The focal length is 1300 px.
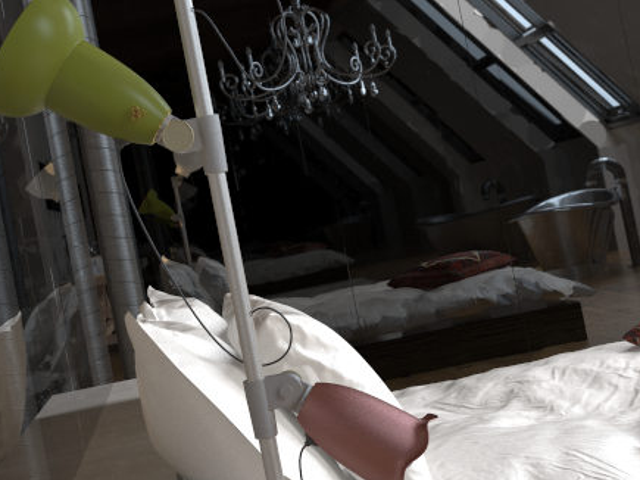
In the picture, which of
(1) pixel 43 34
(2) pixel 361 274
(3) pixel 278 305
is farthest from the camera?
(2) pixel 361 274

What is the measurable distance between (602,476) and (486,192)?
3.17 meters

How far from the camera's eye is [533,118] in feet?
17.7

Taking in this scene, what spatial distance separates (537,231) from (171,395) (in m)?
3.50

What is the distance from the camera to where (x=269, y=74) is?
17.3 feet

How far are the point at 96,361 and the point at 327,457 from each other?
5.19 feet

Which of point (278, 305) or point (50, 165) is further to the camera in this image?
point (50, 165)

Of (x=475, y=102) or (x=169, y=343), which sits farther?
(x=475, y=102)

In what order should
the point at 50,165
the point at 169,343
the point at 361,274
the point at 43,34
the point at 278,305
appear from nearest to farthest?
1. the point at 43,34
2. the point at 169,343
3. the point at 278,305
4. the point at 50,165
5. the point at 361,274

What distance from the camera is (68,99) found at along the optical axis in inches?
64.2

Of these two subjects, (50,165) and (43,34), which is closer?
(43,34)

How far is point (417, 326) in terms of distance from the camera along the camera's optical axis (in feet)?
17.5

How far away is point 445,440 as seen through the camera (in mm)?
2577

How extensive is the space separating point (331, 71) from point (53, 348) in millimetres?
2845

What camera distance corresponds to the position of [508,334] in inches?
212

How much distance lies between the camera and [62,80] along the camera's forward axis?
5.32 ft

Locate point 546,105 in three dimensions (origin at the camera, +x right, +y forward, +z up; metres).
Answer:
(0.93, 5.40, 0.56)

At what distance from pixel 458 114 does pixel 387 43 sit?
1.34ft

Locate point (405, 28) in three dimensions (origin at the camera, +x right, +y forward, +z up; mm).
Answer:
(350, 5337, 867)

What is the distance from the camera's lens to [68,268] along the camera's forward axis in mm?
3372

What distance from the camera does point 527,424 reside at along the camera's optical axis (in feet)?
9.47

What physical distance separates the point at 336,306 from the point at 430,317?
1.27 feet

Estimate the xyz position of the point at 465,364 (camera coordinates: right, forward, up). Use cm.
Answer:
(59, 537, -50)
